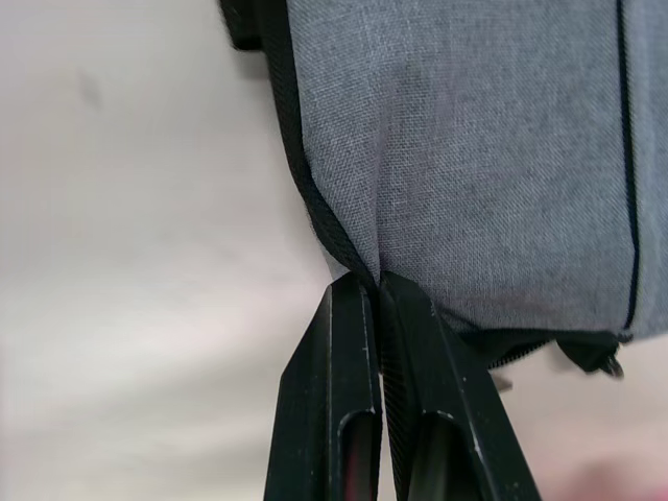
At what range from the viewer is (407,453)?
64 mm

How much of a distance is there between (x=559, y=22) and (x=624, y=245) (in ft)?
0.179

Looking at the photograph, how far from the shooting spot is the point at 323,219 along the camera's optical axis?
86mm

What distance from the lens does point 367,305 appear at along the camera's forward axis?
3.04 inches

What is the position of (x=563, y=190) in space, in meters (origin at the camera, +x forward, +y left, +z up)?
(0.096, -0.055, 0.014)

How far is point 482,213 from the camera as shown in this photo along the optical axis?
95 millimetres

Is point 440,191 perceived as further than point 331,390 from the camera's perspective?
Yes

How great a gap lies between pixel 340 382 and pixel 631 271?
85 millimetres

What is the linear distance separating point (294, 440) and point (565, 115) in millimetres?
91

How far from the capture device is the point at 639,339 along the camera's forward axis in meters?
0.110

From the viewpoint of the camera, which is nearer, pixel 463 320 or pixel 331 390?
pixel 331 390

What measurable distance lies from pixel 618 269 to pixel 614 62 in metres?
0.049

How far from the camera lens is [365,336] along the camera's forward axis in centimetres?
6.9

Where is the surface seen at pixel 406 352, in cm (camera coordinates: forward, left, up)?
(6.6, -1.2, -1.7)

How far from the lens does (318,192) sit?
87 mm

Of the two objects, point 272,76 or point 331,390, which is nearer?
point 331,390

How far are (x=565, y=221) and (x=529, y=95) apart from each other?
3.1cm

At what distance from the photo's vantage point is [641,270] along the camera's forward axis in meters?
0.100

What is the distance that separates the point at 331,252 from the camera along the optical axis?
0.090 meters

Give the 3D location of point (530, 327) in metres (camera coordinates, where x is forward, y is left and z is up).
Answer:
(0.104, -0.051, -0.020)

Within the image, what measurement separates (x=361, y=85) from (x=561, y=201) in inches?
2.19
